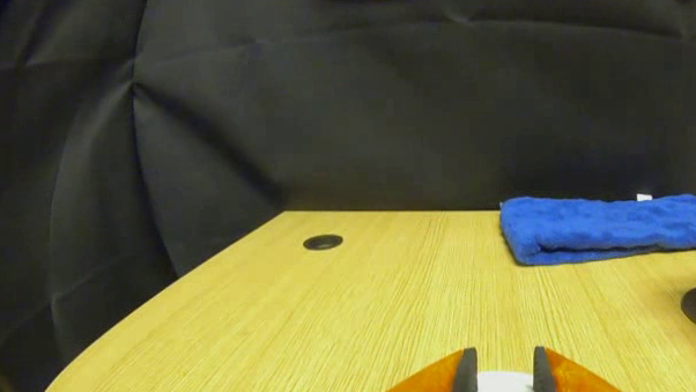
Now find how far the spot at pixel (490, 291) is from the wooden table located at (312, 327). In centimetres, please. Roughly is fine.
About 17 centimetres apart.

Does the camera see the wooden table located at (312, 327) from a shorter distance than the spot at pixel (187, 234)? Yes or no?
Yes

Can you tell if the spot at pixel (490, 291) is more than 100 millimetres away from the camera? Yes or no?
Yes

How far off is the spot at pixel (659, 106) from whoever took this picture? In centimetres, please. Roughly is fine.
Estimated at 37 centimetres.

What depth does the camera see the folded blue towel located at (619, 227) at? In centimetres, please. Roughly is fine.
32 centimetres.

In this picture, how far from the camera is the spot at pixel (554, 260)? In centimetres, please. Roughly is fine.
Depth: 34 centimetres.

